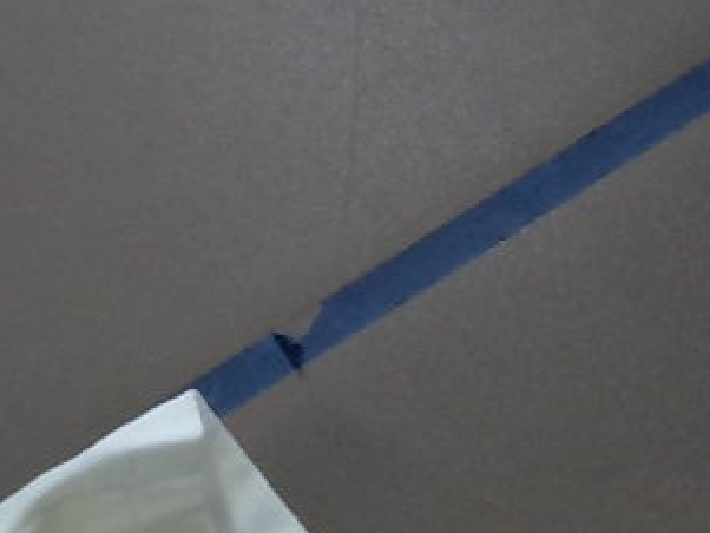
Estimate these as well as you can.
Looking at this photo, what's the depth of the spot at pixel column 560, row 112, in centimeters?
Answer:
Its depth is about 23.7 cm.
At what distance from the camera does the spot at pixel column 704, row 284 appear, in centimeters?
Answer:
About 21.6 cm.
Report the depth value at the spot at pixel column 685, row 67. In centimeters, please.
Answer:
23.7 cm or so.
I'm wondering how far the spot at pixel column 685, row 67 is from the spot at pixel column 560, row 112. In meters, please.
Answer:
approx 0.028 m
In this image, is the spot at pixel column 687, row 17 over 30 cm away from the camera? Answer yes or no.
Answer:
no
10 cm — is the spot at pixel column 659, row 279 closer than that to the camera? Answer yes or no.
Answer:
no
